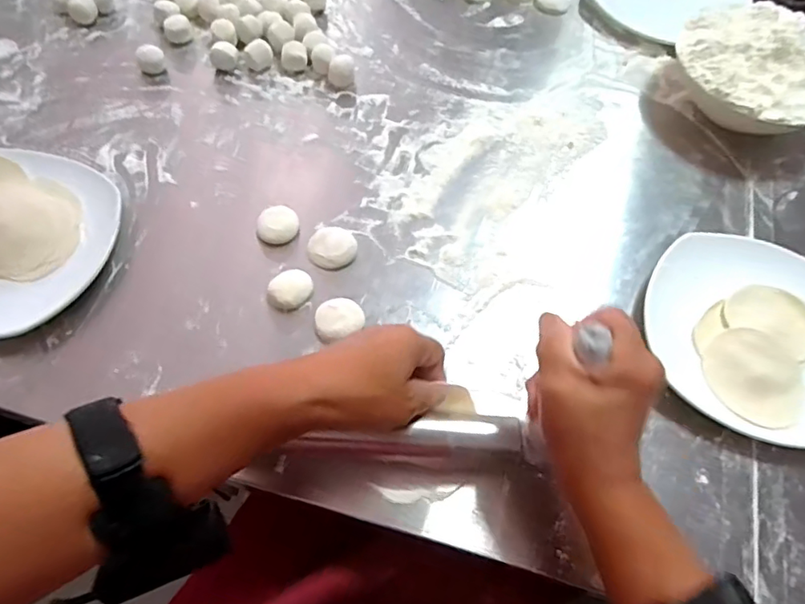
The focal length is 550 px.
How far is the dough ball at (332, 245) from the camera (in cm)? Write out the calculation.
Edge pixels: (306, 248), (358, 248)
Actual size ≈ 4.5 cm
Apparent size = 358 − 306 = 52 px
Distance = focal length × actual size ÷ apparent size = 550 × 4.5 ÷ 52 = 47.6 cm
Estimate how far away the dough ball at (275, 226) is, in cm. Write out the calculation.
Edge pixels: (255, 226), (299, 226)
Actual size ≈ 3.9 cm
Apparent size = 299 − 255 = 44 px
Distance = focal length × actual size ÷ apparent size = 550 × 3.9 ÷ 44 = 48.8 cm
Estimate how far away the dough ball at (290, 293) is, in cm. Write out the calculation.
Edge pixels: (266, 290), (313, 290)
Actual size ≈ 3.9 cm
Apparent size = 313 − 266 = 47 px
Distance = focal length × actual size ÷ apparent size = 550 × 3.9 ÷ 47 = 45.6 cm
